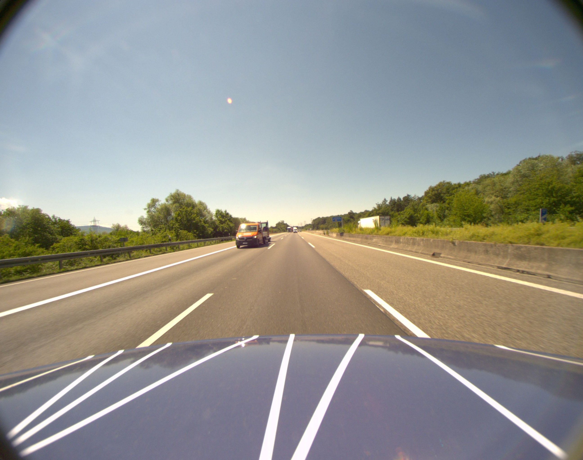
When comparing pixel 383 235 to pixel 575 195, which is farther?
pixel 575 195

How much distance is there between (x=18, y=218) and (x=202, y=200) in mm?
36539

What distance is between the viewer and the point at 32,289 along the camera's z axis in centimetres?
673

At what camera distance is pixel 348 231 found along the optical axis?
1077 inches

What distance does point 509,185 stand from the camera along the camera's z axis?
115ft

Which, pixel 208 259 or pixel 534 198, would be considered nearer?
pixel 208 259

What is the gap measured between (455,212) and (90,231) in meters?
56.2

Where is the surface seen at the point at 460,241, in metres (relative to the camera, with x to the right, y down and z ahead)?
(7.33, 0.42, 8.92)

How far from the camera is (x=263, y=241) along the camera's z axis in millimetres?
23060

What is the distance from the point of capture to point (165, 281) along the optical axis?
7030 mm

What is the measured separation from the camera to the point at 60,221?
54859mm

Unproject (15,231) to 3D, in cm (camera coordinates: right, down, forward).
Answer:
(-5815, -7, 4292)

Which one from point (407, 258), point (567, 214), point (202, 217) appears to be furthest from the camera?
point (202, 217)

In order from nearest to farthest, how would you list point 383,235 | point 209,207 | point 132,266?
point 132,266 < point 383,235 < point 209,207

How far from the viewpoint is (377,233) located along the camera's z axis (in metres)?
17.8

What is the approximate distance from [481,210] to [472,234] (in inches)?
1203

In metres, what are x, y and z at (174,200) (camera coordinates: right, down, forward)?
(-23.65, -6.39, 41.13)

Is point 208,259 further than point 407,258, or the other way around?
point 208,259

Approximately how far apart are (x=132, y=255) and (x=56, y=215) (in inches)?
2523

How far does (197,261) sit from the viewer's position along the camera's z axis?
11761 mm

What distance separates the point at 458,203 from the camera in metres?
35.5

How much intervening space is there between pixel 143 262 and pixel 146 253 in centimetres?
590

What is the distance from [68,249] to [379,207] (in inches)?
2820
